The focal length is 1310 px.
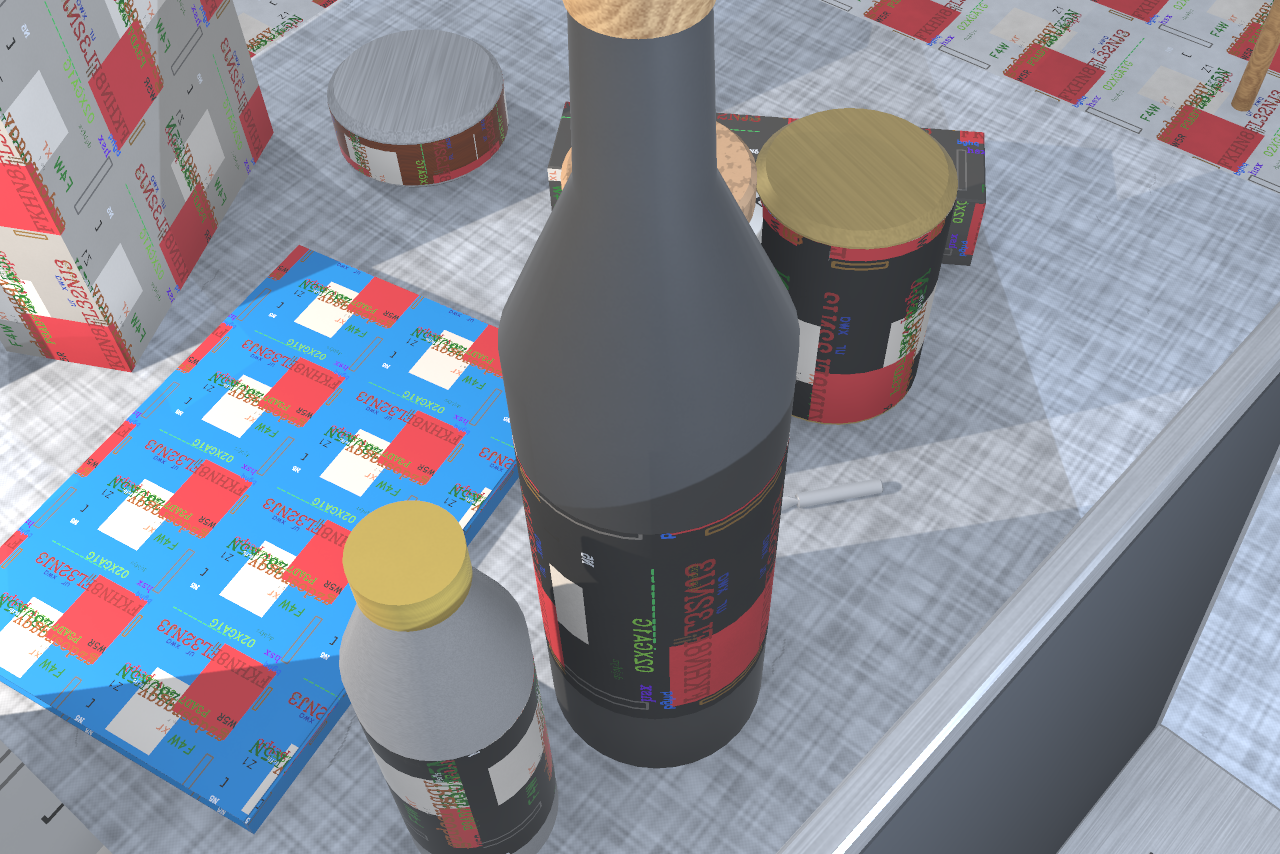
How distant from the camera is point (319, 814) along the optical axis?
1.471 ft

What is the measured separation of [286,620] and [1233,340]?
41.0cm

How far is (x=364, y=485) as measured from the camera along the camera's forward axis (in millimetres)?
518

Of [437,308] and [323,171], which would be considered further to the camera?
[323,171]

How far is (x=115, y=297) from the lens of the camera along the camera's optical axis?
548 millimetres

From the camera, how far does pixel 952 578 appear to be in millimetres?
499

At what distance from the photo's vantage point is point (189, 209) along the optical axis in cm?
59.5

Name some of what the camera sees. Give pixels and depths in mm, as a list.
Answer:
- bottle (446, 686): 336 mm
- can (856, 252): 461 mm

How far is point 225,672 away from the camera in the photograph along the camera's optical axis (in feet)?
1.54

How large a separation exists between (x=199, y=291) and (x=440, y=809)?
1.018 feet

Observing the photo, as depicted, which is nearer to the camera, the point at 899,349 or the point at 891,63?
the point at 899,349

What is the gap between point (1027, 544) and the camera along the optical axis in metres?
0.51

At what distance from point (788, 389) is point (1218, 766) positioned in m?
0.23

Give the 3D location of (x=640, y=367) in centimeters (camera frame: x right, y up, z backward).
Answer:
(0.0, 1.3, -29.7)

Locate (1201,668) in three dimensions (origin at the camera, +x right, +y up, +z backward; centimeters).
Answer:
(20.3, -8.7, -47.4)

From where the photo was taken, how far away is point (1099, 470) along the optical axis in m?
0.53

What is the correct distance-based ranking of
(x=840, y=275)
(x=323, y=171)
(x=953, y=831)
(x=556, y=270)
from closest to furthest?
(x=953, y=831) < (x=556, y=270) < (x=840, y=275) < (x=323, y=171)

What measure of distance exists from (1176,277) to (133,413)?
0.46 m
